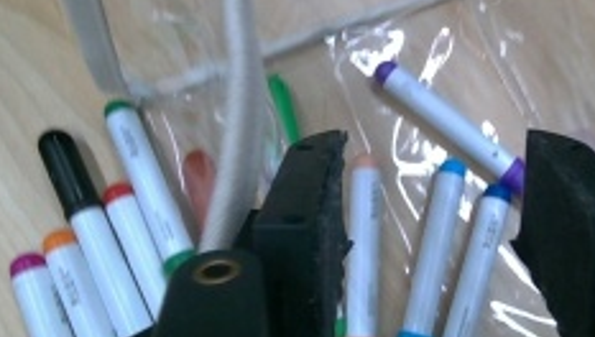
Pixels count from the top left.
What's the distance to the surface at 506,3 from the camera position? (in inches) A rough figure will do. Number only.
13
What's the distance to the surface at 274,131 from the camera position? (in inches) A rough figure will do. Number only.
11
What's the distance to the surface at 213,93 from the camera position? (in inches) A rough figure will do. Number only.
12
What's the distance to the surface at 476,26 from the camera position? (in inches) A rough figure will do. Number only.
13
What's the distance to the surface at 144,77 from the camera position? (in inches) A rough figure will do. Number only.
12
What's the distance to the surface at 593,62 from the camera position? (in inches) A rough figure will do. Number only.
12
Guess how far the surface at 277,98 is from the lens. (in inches) A rough figure will do. Number only.
12
